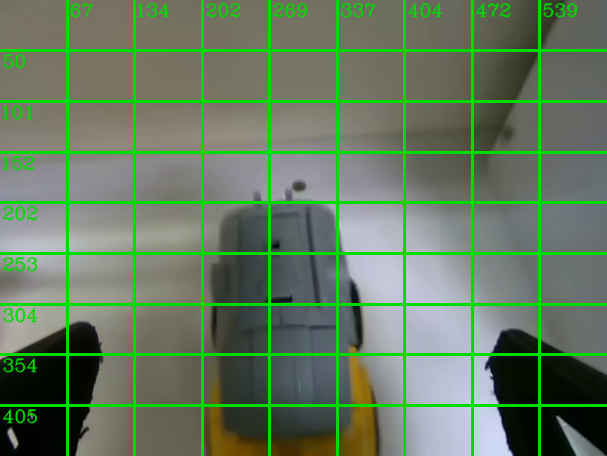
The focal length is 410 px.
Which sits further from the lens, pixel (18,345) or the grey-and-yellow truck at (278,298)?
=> Pixel (18,345)
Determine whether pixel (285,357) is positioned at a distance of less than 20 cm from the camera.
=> Yes
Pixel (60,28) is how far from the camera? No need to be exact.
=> 19 cm
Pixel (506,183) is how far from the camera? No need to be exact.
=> 23 cm
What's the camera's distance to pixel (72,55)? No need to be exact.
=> 20 cm
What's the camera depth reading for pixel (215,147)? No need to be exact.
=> 26 cm
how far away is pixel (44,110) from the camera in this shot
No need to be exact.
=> 22 cm
